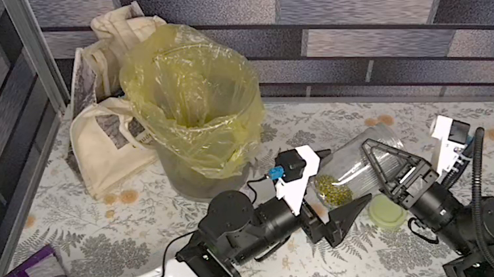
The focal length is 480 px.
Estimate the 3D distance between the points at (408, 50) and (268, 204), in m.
0.685
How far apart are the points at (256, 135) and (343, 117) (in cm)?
38.4
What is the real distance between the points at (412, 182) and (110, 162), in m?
0.667
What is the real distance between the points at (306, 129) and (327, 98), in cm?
14.6
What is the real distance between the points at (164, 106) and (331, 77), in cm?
45.9
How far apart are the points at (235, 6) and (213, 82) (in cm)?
20.1
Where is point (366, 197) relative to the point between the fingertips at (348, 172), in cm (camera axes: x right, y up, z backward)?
1.8, -3.2, 3.8
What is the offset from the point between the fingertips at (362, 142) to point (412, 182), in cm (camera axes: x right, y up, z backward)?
5.3, -5.3, 6.2
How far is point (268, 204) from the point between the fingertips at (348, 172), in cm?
12.9
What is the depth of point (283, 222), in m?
0.646
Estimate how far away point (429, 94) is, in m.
1.274
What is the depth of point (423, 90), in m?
1.261
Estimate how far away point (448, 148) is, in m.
0.663
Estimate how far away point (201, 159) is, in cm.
88.0
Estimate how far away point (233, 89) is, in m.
0.987
